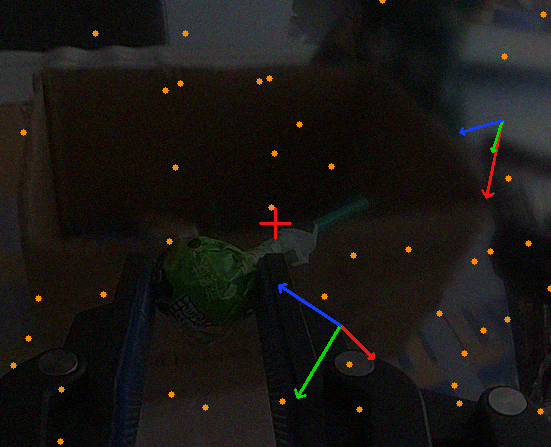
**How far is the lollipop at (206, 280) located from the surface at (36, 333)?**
253 mm

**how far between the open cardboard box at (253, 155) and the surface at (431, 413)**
293 mm

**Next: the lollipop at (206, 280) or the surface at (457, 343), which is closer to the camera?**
The lollipop at (206, 280)

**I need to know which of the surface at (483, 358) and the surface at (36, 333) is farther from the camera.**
The surface at (483, 358)

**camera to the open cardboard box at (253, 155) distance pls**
357 mm

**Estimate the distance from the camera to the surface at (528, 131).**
2180 mm

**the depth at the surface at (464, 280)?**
415 mm

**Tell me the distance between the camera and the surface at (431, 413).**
79 mm

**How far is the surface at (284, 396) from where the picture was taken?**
85 mm

